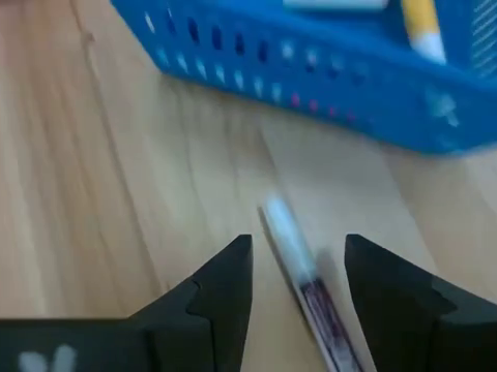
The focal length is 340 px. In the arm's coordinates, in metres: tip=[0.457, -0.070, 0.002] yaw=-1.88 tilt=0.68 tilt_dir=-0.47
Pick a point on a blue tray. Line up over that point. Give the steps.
Blue tray: at (370, 83)
Where the gripper would land: (292, 249)
Error right in the picture ≈ 0.016 m
Error up in the picture ≈ 0.044 m
Picture right, in the arm's axes = (cos(yaw), sin(yaw)) = (cos(-1.88), sin(-1.88)) = (-0.304, -0.953)
Picture up, in the arm's axes = (-sin(yaw), cos(yaw)) = (0.953, -0.304)
Move = error right × picture right + error up × picture up = 0.016 × (-0.304, -0.953) + 0.044 × (0.953, -0.304) = (0.037, -0.029) m
Goal = tip + move = (0.457, -0.070) + (0.037, -0.029) = (0.494, -0.099) m
Distance to move = √(0.037² + (-0.029)²) = 0.047 m
Already lined up (within 0.02 m)? 0.047 ≥ 0.02, so no
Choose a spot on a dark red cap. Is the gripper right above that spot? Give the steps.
Dark red cap: at (325, 314)
Where the gripper would land: (292, 249)
Error right in the picture ≈ 0.011 m
Error up in the picture ≈ -0.022 m
Picture right, in the arm's axes = (cos(yaw), sin(yaw)) = (cos(-1.88), sin(-1.88)) = (-0.304, -0.953)
Picture up, in the arm's axes = (-sin(yaw), cos(yaw)) = (0.953, -0.304)
Move = error right × picture right + error up × picture up = 0.011 × (-0.304, -0.953) + (-0.022) × (0.953, -0.304) = (-0.024, -0.004) m
Goal = tip + move = (0.457, -0.070) + (-0.024, -0.004) = (0.433, -0.074) m
Distance to move = √((-0.024)² + (-0.004)²) = 0.024 m
Lined up (within 0.02 m)? 0.024 ≥ 0.02, so no
